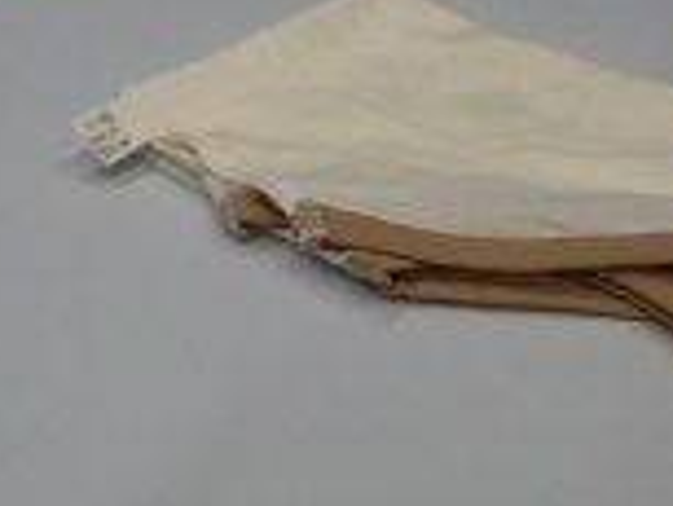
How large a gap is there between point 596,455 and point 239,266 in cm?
10.9

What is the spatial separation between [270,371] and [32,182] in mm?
119

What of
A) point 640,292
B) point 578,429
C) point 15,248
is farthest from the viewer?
point 15,248

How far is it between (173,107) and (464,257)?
0.121m

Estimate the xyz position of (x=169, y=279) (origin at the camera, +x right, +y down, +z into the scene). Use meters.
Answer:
(-0.045, 0.007, 0.259)

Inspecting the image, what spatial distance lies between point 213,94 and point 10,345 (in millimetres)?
125

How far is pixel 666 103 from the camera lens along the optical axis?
325mm

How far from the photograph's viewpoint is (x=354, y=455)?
8.09 inches

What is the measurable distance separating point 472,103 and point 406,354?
0.126 m

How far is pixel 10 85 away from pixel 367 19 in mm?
137

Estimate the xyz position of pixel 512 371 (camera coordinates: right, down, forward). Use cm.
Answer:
(4.2, 2.9, 22.7)

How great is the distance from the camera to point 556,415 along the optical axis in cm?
21.4

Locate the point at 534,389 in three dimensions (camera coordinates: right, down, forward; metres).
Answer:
(0.046, 0.032, 0.222)

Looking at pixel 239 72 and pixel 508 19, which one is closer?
pixel 239 72

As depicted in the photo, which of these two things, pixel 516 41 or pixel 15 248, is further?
pixel 516 41

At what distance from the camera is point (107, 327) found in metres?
0.243

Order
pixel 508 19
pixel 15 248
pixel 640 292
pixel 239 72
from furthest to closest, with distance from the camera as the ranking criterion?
pixel 508 19, pixel 239 72, pixel 15 248, pixel 640 292

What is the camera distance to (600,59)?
1.195ft

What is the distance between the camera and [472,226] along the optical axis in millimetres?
270

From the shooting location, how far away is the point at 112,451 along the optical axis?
0.208 m

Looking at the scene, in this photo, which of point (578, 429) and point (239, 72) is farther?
point (239, 72)

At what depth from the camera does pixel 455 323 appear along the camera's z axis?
24.1cm

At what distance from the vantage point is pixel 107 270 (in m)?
0.263
